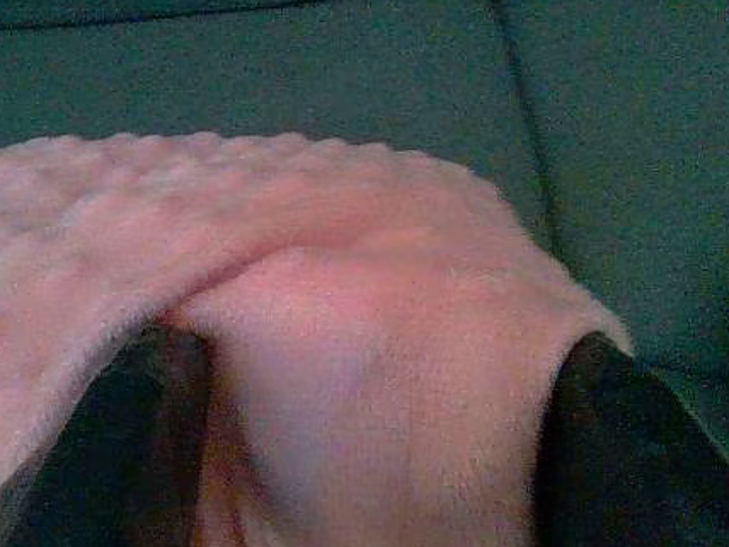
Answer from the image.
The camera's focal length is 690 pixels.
Tell me if pixel (x=86, y=207) is beyond 60 millimeters from the camera. Answer yes or no.
=> yes
Report the depth value at the pillow at (x=356, y=326). Answer in millimeters. Reply in plain English.
=> Seen from the camera, the pillow at (x=356, y=326) lies at a depth of 85 millimeters.
Which one is closer to the lens, pixel (x=273, y=401) or pixel (x=132, y=55), in this image? Reply in plain English.
=> Between pixel (x=273, y=401) and pixel (x=132, y=55), the one that comes first in depth is pixel (x=273, y=401).
what depth is pixel (x=120, y=19) at
Answer in millimeters. Reply in plain English.
=> Measured from the camera, pixel (x=120, y=19) is 401 millimeters away.
